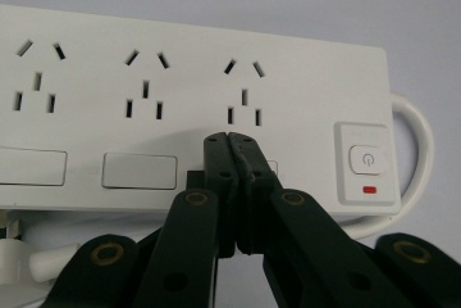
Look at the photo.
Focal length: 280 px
(1) If a tracker's offset is estimated x minus true x (rightward positive), and it put the estimate on the power strip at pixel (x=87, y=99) when the truth was the power button at pixel (x=368, y=159), is the offset negative or positive?
Solution: negative
(2) If you slide a card upward over the picture from the bottom, which of the power strip or the power button at pixel (x=368, y=159) disappears later?
Solution: the power strip
(3) If a robot misplaced the power button at pixel (x=368, y=159) onto the power strip's location, which direction in the image fixes it, left or right?
Solution: right
(4) Were the photo printed and hung upside down on a wall, which of the power strip or the power button at pixel (x=368, y=159) would be seen nearer the ceiling?
Solution: the power button
